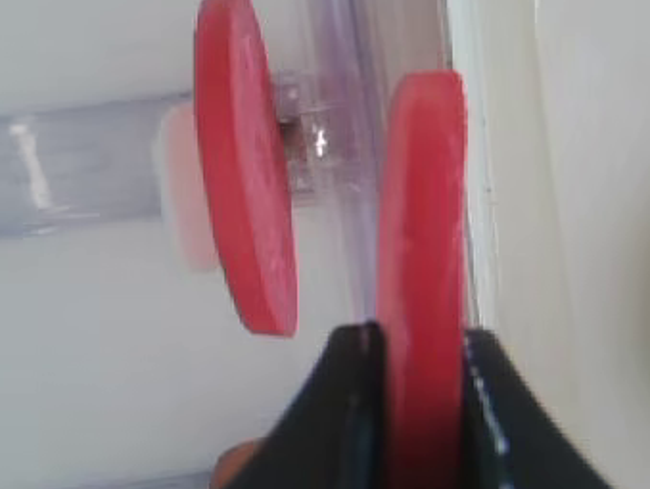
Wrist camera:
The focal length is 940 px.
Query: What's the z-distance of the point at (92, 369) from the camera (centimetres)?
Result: 28.4 cm
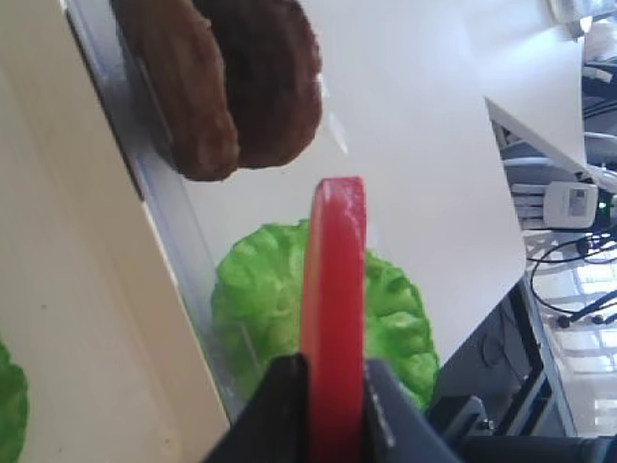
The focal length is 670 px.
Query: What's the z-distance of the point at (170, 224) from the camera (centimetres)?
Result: 29.8 cm
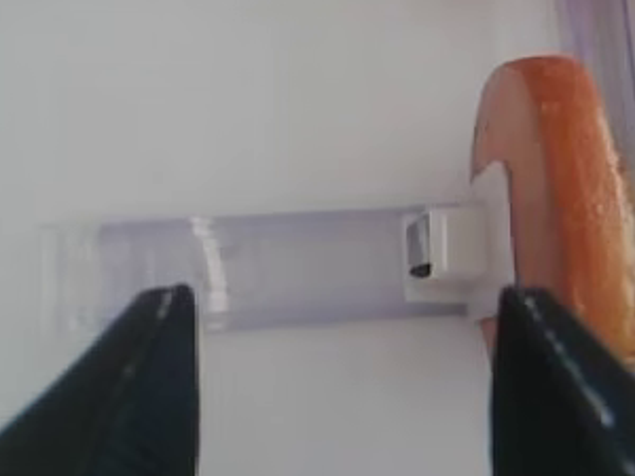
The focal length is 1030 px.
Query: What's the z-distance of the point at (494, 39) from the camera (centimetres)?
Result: 33.0 cm
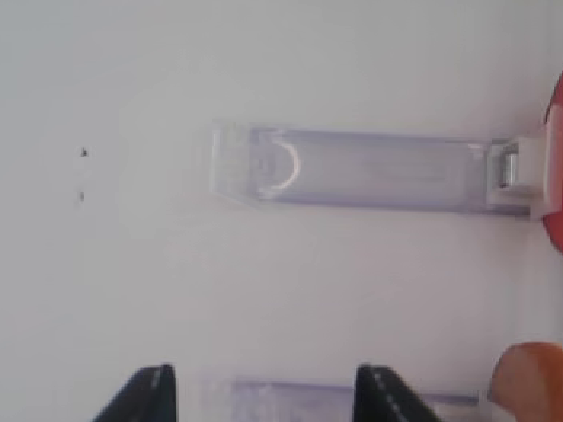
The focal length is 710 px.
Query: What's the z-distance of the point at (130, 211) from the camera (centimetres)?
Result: 33.2 cm
